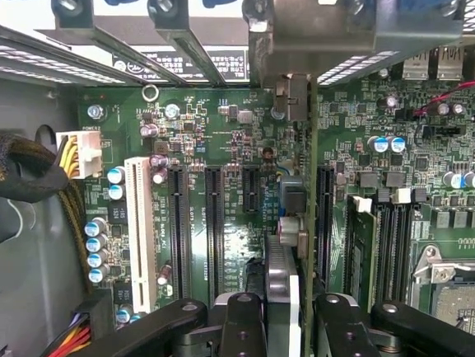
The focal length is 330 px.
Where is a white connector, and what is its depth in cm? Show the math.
Pixel: (88, 138)
Endpoints: (78, 131), (81, 178)
Size in the image = sqrt((81 - 78)**2 + (178 - 131)**2) = 47 px
True size ~ 2.3 cm
Depth = focal length * true size / size in the image = 330 * 2.3 / 47 = 16.1 cm
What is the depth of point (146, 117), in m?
0.176
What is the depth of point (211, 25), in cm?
17.4
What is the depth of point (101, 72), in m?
0.132
